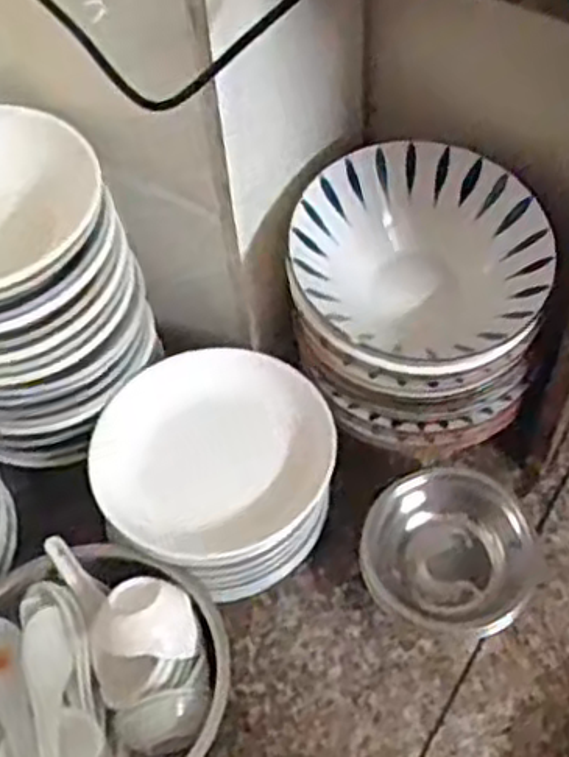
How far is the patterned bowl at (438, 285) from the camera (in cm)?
71.1
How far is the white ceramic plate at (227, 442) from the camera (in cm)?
71.1
